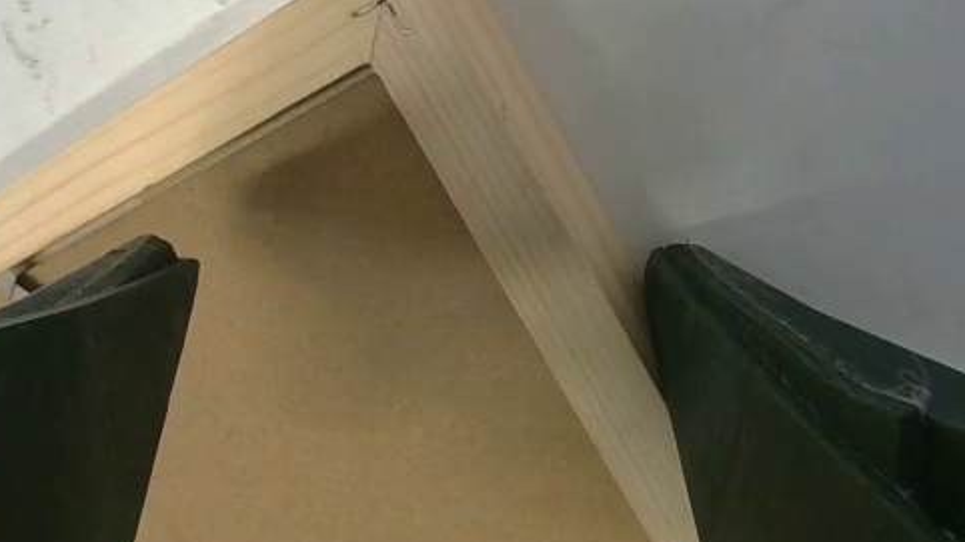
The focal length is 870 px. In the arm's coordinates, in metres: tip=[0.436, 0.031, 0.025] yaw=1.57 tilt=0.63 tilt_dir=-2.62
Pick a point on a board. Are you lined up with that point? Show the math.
Board: pixel (371, 359)
Spot straight below the gripper: (426, 245)
Gap right in the image ≈ -0.011 m
Gap up in the image ≈ -0.026 m
Image right, in the arm's axes = (cos(yaw), sin(yaw)) = (cos(1.57), sin(1.57)) = (0.001, 1.000)
Image up, in the arm's axes = (-sin(yaw), cos(yaw)) = (-1.000, 0.001)
Move = gap right × image right + gap up × image up = -0.011 × (0.001, 1.000) + (-0.026) × (-1.000, 0.001) = (0.026, -0.011) m
New position = tip + move = (0.436, 0.031) + (0.026, -0.011) = (0.462, 0.020) m
Length of the move = √(0.026² + (-0.011)²) = 0.028 m
Lined up (within 0.02 m)? 0.028 ≥ 0.02, so no
